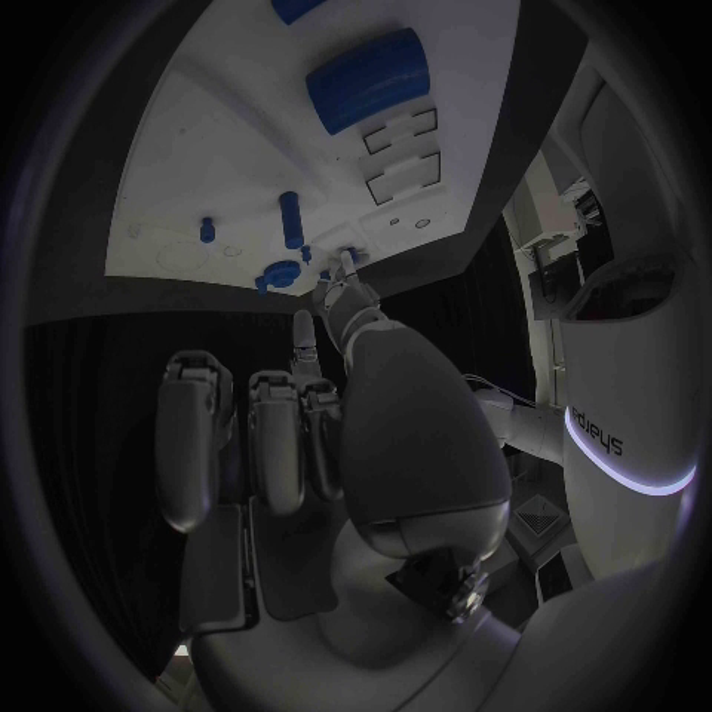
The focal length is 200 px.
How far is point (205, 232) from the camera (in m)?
0.134
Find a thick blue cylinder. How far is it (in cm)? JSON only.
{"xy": [288, 200], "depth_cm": 14.7}
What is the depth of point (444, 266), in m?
0.542
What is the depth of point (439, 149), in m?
0.125
